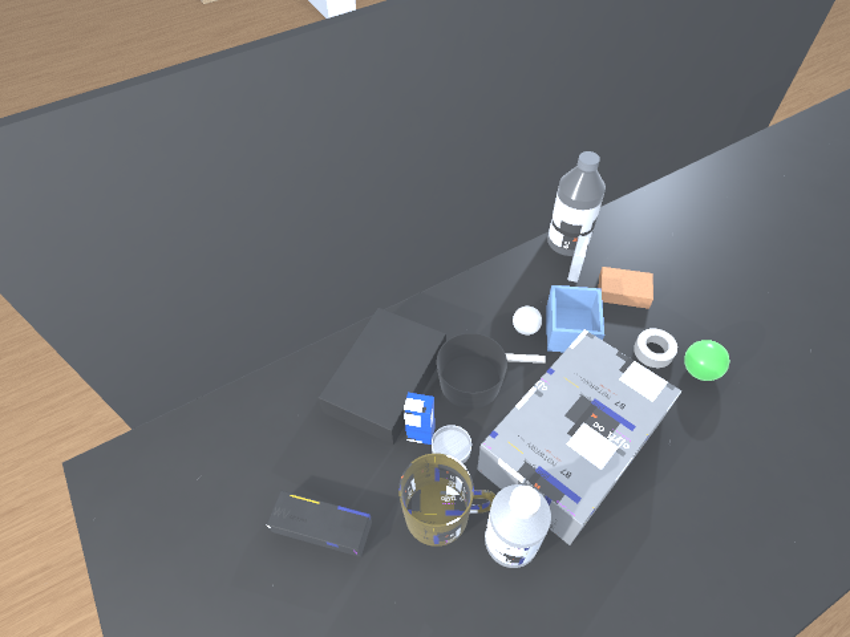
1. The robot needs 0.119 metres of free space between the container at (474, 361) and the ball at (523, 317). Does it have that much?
No.
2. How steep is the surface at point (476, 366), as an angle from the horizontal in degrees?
0
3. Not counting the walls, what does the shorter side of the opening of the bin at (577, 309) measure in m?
0.062
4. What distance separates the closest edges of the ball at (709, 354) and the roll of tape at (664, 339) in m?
0.011
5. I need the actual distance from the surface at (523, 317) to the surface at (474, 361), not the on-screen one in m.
0.096
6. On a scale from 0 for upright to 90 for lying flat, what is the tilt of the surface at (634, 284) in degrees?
90
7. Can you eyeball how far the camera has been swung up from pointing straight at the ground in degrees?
36
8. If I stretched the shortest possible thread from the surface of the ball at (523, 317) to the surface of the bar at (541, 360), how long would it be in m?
0.031
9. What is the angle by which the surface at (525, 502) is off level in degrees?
0
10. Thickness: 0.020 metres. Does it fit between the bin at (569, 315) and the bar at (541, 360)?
No.
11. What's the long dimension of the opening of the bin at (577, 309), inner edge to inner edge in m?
0.073
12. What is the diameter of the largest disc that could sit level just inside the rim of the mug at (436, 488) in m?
0.080
